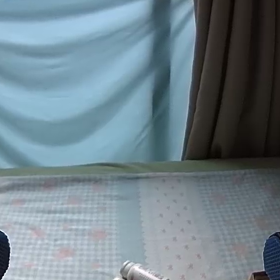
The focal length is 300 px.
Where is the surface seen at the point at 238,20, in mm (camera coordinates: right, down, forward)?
(312, -381, 876)

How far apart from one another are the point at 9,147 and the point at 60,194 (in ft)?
1.623

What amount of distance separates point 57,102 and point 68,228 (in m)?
0.581

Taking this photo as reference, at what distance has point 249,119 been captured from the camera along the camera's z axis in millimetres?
1069

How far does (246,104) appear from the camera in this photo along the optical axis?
1049 millimetres

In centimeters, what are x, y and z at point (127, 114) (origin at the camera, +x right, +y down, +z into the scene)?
(-5.0, -10.3, 123.3)

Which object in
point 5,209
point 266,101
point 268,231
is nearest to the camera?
point 268,231

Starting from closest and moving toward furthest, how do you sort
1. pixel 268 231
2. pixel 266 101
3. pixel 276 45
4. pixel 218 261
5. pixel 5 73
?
pixel 218 261, pixel 268 231, pixel 276 45, pixel 266 101, pixel 5 73

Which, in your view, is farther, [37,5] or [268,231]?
[37,5]

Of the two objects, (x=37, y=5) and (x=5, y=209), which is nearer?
(x=5, y=209)

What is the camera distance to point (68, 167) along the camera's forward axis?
3.396 ft

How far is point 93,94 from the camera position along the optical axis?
1.186m

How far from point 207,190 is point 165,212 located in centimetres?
16.3

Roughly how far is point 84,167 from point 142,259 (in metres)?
0.442

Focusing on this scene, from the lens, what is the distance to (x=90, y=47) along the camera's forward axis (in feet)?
3.627

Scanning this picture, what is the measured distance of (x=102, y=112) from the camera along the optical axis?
1217mm

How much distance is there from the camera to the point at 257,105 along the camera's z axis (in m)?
1.037

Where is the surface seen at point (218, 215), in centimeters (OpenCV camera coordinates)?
(22.1, 21.1, 81.1)

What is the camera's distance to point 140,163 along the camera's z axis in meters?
1.052

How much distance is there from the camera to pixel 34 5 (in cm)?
102.4

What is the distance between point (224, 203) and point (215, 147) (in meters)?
0.303

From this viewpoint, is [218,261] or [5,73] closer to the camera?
[218,261]

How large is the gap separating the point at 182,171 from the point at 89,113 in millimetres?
460
